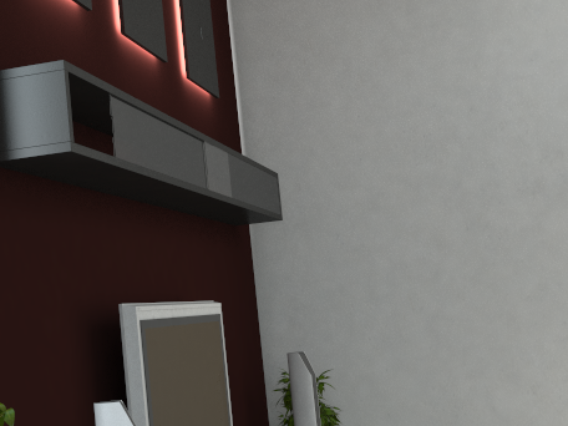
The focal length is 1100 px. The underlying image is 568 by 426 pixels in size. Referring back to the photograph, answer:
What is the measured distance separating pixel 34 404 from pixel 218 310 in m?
1.96

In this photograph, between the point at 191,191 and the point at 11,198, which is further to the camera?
the point at 191,191

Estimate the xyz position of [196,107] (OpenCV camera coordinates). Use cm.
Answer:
(-51, -61, 641)

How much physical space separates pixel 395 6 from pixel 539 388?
2.61 m

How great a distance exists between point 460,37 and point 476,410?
2.38 meters

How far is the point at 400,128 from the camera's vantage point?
7.33m

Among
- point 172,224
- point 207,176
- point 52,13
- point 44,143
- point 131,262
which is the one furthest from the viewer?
point 172,224

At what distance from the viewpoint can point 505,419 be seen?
708 centimetres

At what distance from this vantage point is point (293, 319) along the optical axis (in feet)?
24.2

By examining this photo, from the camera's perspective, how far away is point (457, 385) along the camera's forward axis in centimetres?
715

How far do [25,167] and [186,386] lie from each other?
1.52 metres

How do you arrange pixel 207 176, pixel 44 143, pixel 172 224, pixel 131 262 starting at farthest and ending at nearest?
pixel 172 224
pixel 207 176
pixel 131 262
pixel 44 143

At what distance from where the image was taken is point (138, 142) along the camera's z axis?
4.25 m

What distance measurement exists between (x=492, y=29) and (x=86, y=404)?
13.7 ft

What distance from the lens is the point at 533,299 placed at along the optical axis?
7098 mm

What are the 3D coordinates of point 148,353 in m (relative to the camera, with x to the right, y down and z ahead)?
(-0.54, 0.56, 4.38)

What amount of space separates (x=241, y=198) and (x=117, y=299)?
1391mm

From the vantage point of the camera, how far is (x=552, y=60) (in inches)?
283

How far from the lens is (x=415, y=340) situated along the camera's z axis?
7.21 m

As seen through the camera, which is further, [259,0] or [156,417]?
[259,0]

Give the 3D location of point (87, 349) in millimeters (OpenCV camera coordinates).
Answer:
(-766, 534, 4262)

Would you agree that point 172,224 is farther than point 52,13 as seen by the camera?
Yes

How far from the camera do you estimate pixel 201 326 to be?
5207mm
